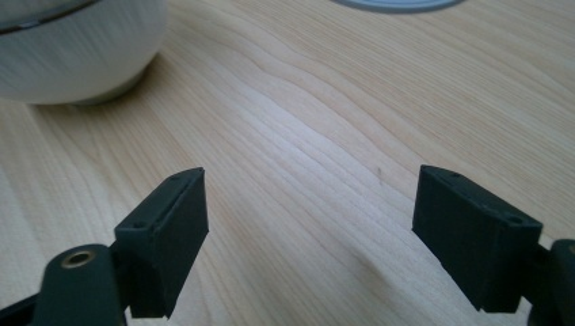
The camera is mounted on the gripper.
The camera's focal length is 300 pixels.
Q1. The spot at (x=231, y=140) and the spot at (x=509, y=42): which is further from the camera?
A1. the spot at (x=509, y=42)

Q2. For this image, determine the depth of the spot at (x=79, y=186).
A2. ~14.6 cm

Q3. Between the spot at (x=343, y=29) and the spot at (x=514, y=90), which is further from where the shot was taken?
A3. the spot at (x=343, y=29)

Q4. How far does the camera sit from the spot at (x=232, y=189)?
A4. ~14.4 cm

